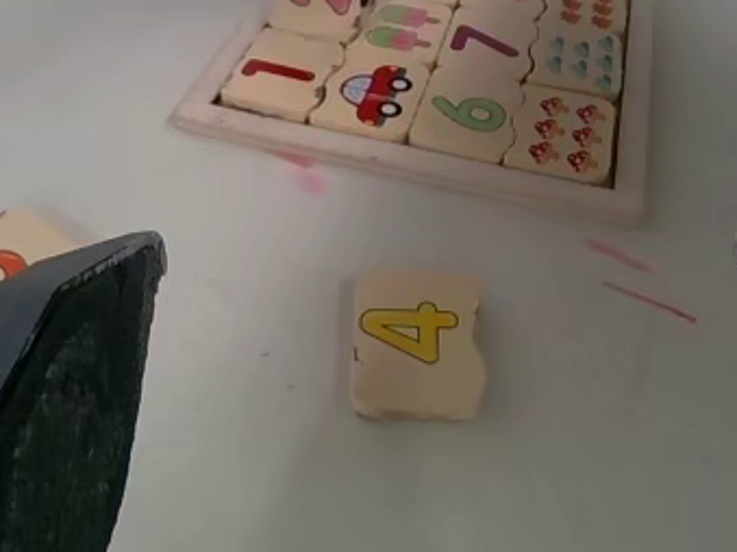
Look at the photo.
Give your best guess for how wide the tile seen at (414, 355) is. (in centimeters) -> 2.7
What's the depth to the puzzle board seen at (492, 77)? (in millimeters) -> 262
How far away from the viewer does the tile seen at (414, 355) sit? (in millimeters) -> 183
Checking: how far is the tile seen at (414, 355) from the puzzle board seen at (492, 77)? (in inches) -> 4.2
